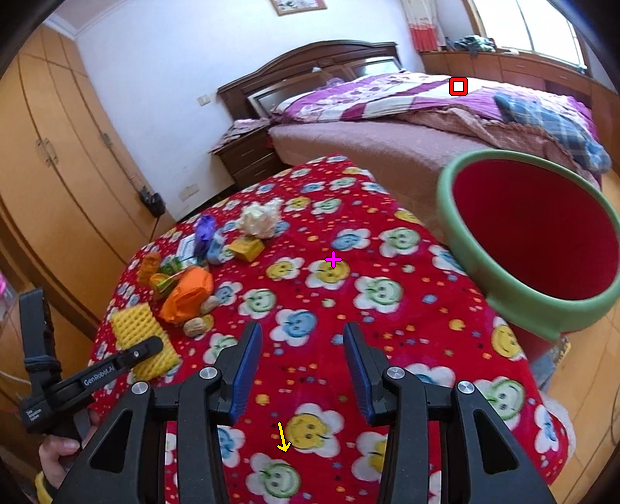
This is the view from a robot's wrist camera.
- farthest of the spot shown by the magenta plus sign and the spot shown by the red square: the spot shown by the red square
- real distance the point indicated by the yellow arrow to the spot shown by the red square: 70.0 inches
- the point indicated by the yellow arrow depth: 4.8 inches
